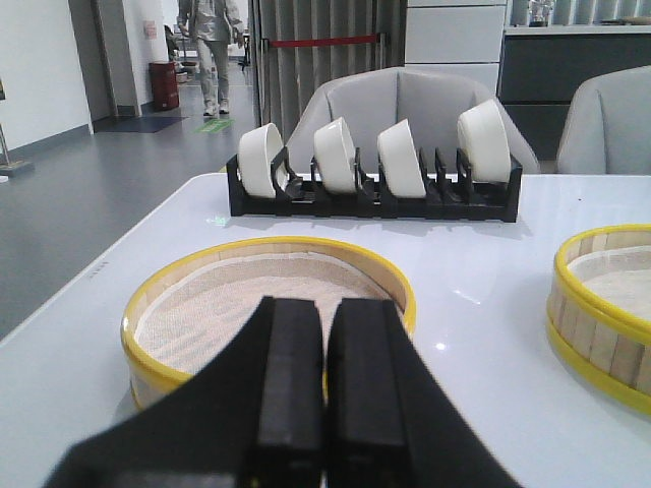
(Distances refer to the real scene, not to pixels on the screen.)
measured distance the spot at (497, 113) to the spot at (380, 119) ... 0.40 m
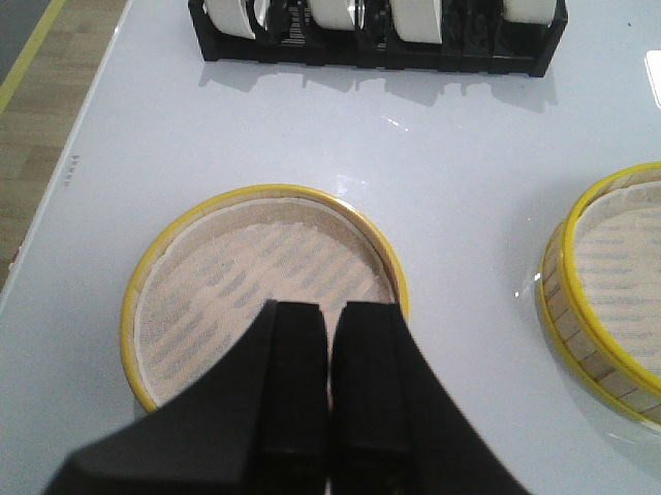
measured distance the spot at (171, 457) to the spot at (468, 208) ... 0.47 m
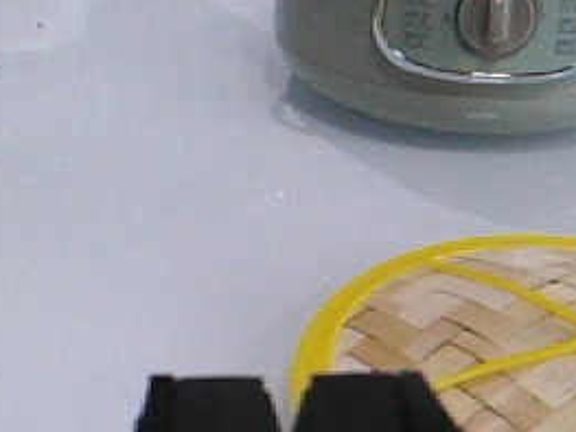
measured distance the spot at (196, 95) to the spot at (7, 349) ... 0.28 m
